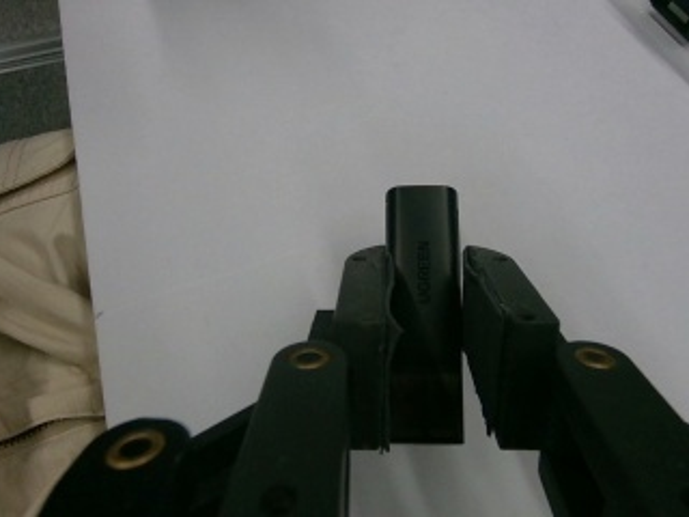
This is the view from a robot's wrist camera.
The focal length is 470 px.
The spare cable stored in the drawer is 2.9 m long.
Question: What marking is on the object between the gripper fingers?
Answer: It has the word UGREEN written along it.

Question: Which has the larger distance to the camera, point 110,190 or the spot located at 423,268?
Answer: point 110,190

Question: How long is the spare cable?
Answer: 2.9 m

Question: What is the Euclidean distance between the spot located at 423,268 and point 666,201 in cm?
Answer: 11.4

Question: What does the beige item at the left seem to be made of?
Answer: Fabric

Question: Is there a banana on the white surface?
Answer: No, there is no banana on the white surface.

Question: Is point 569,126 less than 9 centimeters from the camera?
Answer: No.

